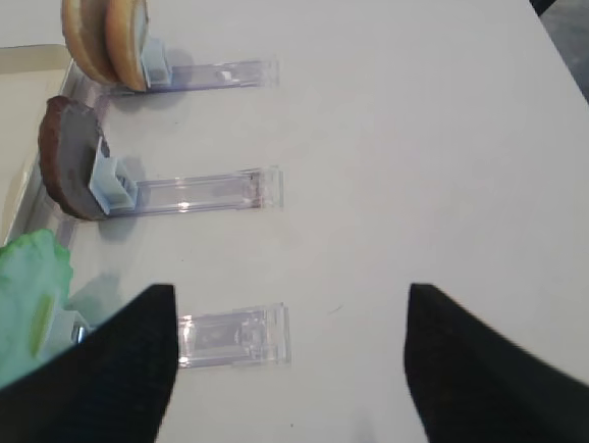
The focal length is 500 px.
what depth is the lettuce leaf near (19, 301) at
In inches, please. 10.9 inches
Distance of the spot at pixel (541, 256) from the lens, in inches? 14.0 inches
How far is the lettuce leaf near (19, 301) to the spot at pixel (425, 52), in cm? 41.7 centimeters
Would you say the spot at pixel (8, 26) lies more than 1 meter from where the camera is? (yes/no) No
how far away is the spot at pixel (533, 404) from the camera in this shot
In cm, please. 6.9 centimeters
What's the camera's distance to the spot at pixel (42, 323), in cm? 29.4 centimeters
